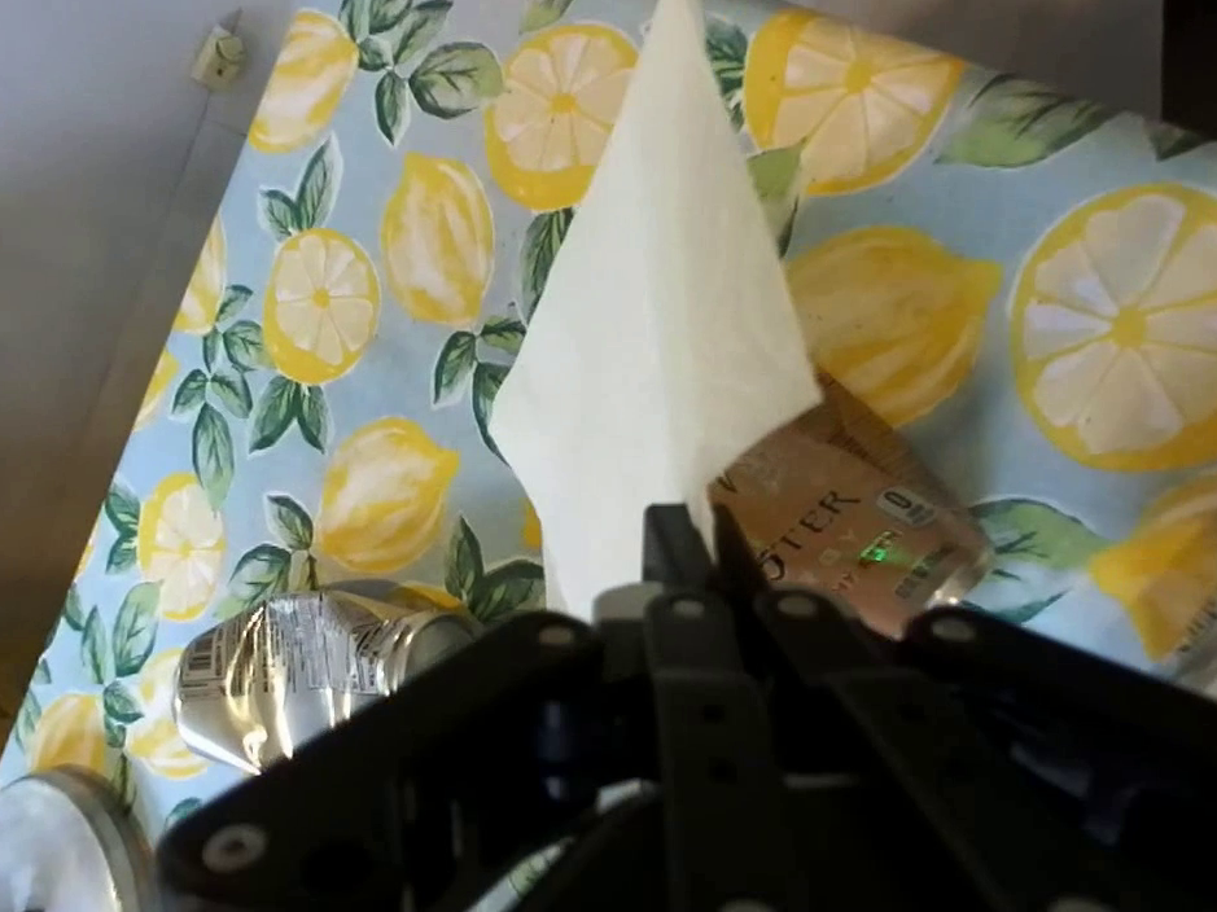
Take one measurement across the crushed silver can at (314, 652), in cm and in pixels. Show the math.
True size ≈ 12.1 cm
Opposite edges: (180, 736), (409, 593)
Apparent size = √((409 - 180)² + (736 - 593)²) = 270 px
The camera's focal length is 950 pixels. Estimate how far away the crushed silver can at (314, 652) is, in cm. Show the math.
Depth = focal length × true size / apparent size = 950 × 12.1 / 270 = 42.6 cm
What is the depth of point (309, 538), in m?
0.457
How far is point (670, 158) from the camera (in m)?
0.175
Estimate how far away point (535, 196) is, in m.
0.392
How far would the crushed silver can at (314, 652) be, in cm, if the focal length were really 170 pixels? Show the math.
Depth = focal length × true size / apparent size = 170 × 12.1 / 270 = 7.6 cm
